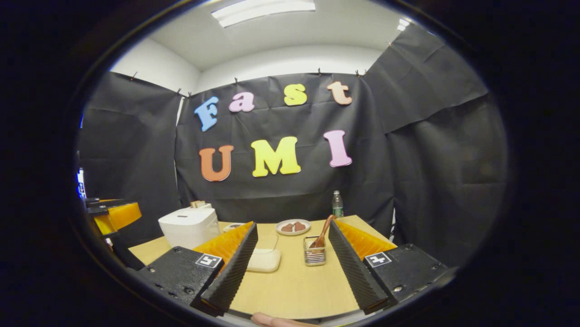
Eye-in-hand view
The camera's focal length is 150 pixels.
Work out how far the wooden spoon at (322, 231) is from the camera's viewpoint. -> 0.469 m.
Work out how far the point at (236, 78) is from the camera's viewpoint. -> 1.172 m.
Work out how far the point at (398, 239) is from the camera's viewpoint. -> 0.822 m.
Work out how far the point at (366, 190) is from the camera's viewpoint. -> 1.009 m.
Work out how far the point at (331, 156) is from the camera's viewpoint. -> 1.043 m.
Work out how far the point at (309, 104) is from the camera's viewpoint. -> 1.129 m.
